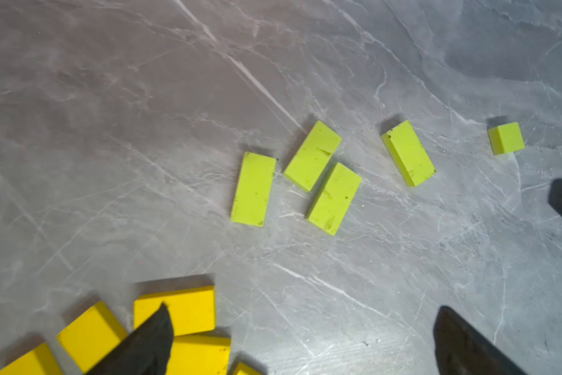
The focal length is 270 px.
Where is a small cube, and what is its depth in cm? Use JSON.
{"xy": [506, 138], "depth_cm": 30.3}
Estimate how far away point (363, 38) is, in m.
0.301
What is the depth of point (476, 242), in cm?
29.3
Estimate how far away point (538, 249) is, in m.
0.308
